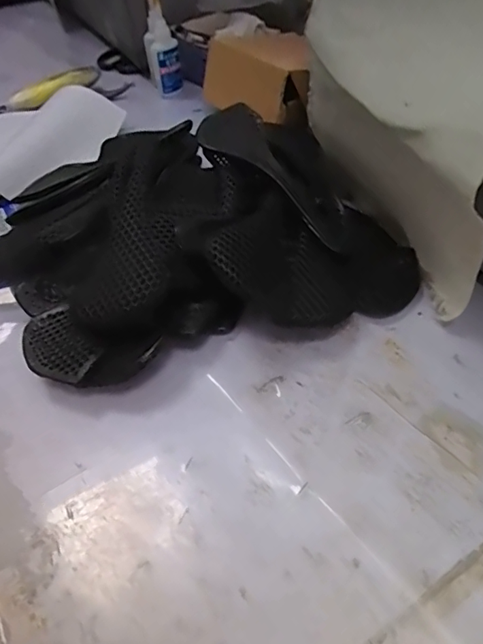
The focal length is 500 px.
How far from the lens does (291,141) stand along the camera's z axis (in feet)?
1.782

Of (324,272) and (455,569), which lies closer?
(455,569)

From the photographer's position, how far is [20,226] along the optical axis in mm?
540

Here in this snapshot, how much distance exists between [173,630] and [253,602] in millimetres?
50

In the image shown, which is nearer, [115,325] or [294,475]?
[294,475]

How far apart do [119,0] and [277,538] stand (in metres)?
0.769

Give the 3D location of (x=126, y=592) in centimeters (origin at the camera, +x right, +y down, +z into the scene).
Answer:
(-7.1, 16.9, 30.6)

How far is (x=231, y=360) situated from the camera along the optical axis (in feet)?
1.402

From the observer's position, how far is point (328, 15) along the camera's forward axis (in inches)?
17.56

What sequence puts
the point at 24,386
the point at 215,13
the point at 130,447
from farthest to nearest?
the point at 215,13 > the point at 24,386 > the point at 130,447

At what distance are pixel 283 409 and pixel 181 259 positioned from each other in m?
0.145

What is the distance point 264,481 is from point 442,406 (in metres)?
0.150

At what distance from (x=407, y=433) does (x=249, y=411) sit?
121 mm

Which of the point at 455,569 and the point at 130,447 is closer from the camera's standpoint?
the point at 455,569

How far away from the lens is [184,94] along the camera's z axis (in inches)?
30.88

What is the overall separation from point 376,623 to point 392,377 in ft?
0.601

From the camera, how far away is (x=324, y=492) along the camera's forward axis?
339 mm

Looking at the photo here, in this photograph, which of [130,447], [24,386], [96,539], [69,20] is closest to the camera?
[96,539]

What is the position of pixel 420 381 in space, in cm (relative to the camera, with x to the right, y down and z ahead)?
(14.5, 4.8, 39.9)

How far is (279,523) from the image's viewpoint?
328mm

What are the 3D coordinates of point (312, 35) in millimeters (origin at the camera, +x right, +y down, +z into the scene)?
(64, -257, 455)

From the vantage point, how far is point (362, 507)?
1.086 ft

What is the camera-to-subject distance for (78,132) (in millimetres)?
670
